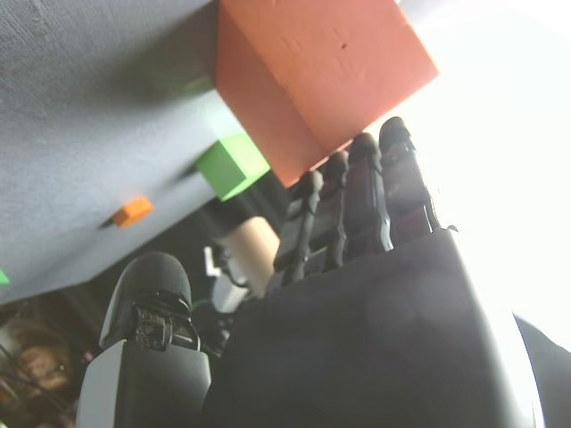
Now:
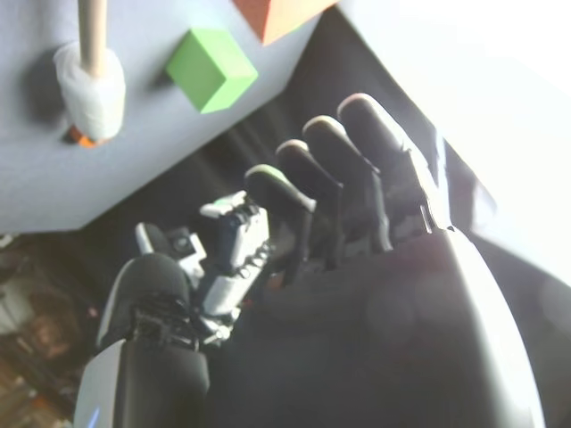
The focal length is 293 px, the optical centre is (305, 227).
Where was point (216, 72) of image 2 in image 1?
[236, 171]
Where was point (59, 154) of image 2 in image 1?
[96, 234]
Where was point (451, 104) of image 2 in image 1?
[431, 176]
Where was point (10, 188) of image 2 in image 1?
[51, 262]
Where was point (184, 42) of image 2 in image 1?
[212, 148]
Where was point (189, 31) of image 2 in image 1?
[218, 141]
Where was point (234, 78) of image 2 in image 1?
[252, 175]
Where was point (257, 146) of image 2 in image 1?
[258, 202]
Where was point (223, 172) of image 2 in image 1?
[226, 224]
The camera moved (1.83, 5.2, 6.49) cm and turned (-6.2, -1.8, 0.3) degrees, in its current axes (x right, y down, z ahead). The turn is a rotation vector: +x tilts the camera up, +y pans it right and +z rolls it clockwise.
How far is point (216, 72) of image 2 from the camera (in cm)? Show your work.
Same point in image 1: (236, 171)
Lens distortion: small
Corrected for the turn = (236, 171) rotated by (6.2, 1.8, -0.3) degrees = (244, 138)
Parallax in y = 138 - 72 = 66 px
Pixels from centre = 138 - 227 = -89 px
Depth = (focal length × move down - pixels from centre × move ahead) / parallax = (293 × 5.2 - (-89) × 6.49) / 66 = (1523.6 - (-577.61)) / 66 = 2101.21 / 66 = 31.8 cm
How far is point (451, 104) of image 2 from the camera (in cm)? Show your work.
Same point in image 1: (431, 176)
Lens distortion: small
Corrected for the turn = (431, 176) rotated by (6.2, 1.8, -0.3) degrees = (445, 141)
Parallax in y = 141 - 104 = 37 px
Pixels from centre = 141 - 227 = -86 px
Depth = (focal length × move down - pixels from centre × move ahead) / parallax = (293 × 5.2 - (-86) × 6.49) / 37 = (1523.6 - (-558.14)) / 37 = 2081.74 / 37 = 56.3 cm
